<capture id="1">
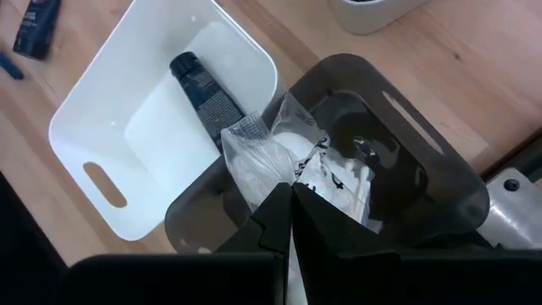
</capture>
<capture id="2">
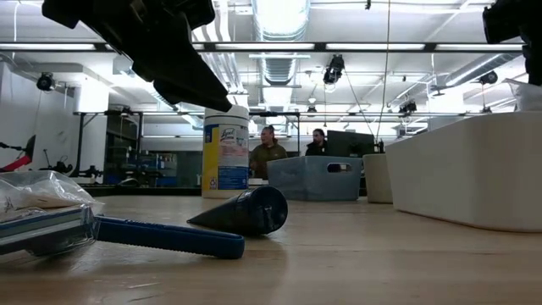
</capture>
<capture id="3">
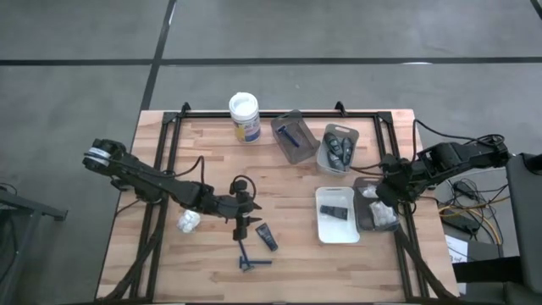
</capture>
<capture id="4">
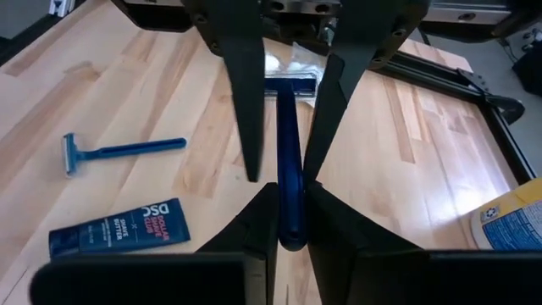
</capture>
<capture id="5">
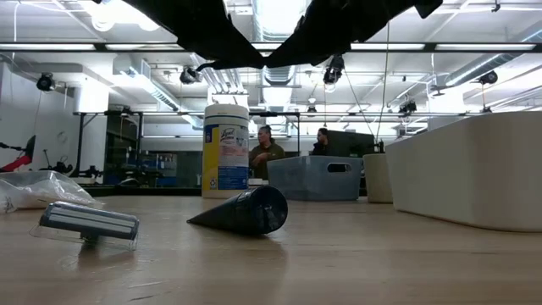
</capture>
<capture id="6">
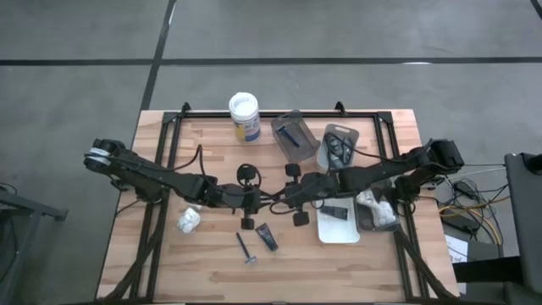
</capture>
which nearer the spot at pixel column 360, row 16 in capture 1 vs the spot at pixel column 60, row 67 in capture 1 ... The spot at pixel column 360, row 16 in capture 1.
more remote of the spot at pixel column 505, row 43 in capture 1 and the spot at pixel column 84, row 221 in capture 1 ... The spot at pixel column 84, row 221 in capture 1.
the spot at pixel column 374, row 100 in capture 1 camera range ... 6.9 inches.
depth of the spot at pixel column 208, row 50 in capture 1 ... 11.2 inches.
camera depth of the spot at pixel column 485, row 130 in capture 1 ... 8.7 inches.
